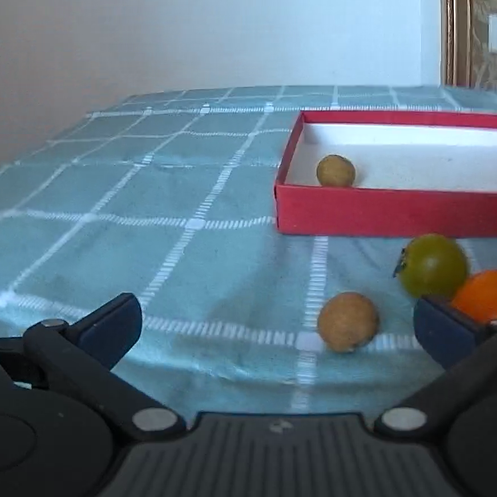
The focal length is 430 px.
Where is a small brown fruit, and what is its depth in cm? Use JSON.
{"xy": [347, 320], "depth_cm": 17.0}
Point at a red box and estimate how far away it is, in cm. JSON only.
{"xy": [432, 171], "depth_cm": 34.8}
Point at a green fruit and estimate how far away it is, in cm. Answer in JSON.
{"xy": [432, 264], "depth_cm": 19.0}
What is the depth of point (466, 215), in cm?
24.5
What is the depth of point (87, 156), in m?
0.441
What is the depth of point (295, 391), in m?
0.159
